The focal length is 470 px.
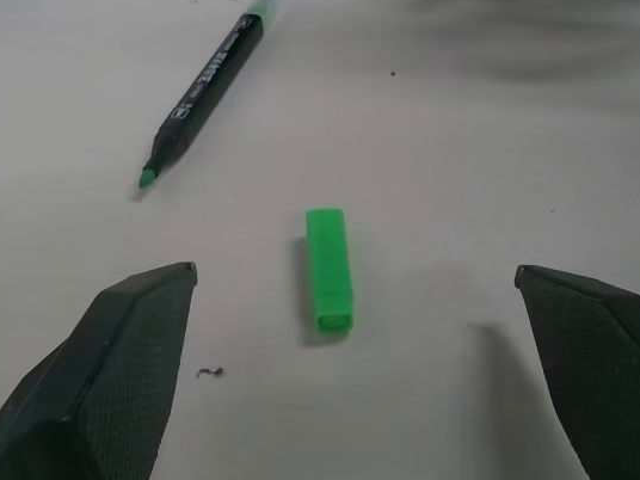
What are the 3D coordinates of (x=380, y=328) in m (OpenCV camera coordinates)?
(0.015, 0.022, 0.114)

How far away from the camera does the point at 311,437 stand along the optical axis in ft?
0.322

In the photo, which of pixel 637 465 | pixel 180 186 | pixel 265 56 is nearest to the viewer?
pixel 637 465

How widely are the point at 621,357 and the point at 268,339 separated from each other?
0.238ft

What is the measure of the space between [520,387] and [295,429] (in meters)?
0.050

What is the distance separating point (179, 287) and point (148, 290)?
1.5 centimetres

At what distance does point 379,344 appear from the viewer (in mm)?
112

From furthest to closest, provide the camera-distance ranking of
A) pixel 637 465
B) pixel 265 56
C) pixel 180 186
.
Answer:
pixel 265 56 > pixel 180 186 > pixel 637 465

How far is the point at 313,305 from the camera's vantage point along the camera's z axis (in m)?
0.119

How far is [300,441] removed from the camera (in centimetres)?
9.7

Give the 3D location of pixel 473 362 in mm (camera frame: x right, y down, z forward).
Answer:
(35, 28, 107)

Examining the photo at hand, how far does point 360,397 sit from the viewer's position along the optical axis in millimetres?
104

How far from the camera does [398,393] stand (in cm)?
10.4

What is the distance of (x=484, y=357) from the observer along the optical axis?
4.26 inches

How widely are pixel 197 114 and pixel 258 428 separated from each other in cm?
11.1

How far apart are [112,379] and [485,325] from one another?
8.4 cm

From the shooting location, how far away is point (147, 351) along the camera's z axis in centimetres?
7.4

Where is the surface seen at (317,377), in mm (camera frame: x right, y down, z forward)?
(-1, 31, 107)

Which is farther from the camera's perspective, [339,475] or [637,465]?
[339,475]

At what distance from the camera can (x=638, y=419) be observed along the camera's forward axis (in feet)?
0.211

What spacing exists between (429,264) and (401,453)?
0.049m

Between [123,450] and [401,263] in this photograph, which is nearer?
[123,450]

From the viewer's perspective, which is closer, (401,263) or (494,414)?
(494,414)
